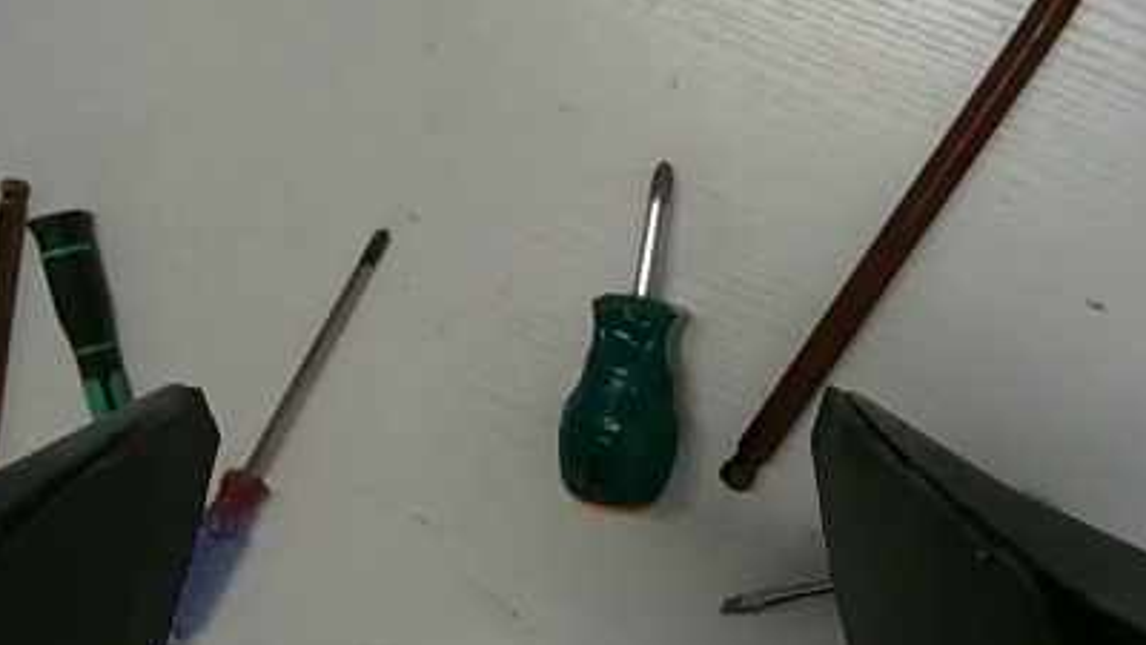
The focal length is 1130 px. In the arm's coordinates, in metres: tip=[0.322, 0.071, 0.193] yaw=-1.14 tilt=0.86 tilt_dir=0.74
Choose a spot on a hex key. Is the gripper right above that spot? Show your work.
Hex key: at (944, 167)
Going straight down, the gripper lands at: (751, 299)
Error right in the picture ≈ 0.052 m
Error up in the picture ≈ 0.038 m
Picture right, in the arm's axes = (cos(yaw), sin(yaw)) = (cos(-1.14), sin(-1.14)) = (0.418, -0.909)
Picture up, in the arm's axes = (-sin(yaw), cos(yaw)) = (0.909, 0.418)
Move = error right · picture right + error up · picture up = 0.052 · (0.418, -0.909) + 0.038 · (0.909, 0.418) = (0.056, -0.031) m
Goal = tip + move = (0.322, 0.071) + (0.056, -0.031) = (0.378, 0.040) m
Length of the move = √(0.056² + (-0.031)²) = 0.064 m
Lined up (within 0.02 m)? 0.064 ≥ 0.02, so no
